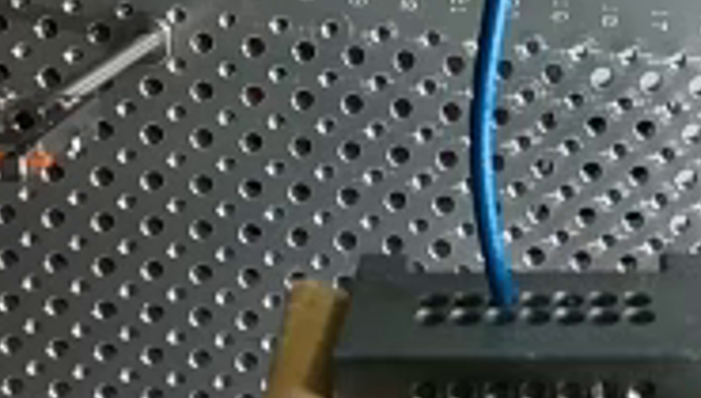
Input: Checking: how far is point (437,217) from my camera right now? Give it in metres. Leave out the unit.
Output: 0.476
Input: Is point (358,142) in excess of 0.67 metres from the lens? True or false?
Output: false
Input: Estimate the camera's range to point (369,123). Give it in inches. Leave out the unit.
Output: 18.4
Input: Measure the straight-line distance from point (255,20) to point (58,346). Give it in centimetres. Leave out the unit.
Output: 17.1
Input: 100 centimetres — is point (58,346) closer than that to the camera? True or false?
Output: true
